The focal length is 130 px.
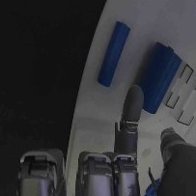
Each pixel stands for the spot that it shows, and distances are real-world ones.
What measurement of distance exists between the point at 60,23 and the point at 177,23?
0.423 ft

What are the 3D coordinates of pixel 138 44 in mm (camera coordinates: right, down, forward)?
(42, -48, 138)

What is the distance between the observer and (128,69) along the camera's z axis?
147 mm

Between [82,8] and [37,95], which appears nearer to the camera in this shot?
[82,8]

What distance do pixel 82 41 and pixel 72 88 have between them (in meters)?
0.041

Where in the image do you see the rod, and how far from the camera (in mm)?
(113,53), 121 mm

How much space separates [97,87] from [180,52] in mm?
114

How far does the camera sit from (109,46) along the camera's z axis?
12.2 cm

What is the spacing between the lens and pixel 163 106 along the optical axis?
18.1 centimetres

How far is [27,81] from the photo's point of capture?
5.18 inches

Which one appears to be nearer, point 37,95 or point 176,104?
point 37,95

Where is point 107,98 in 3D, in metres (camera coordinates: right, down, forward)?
(0.011, 0.001, 0.156)

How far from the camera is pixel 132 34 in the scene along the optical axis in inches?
5.21

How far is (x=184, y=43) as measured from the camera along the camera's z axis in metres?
0.146

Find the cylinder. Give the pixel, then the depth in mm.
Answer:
(157,75), 125 mm

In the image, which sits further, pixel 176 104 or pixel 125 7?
pixel 176 104

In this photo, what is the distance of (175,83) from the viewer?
0.507ft

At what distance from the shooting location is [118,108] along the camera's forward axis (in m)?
0.164

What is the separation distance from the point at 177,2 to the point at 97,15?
0.307ft
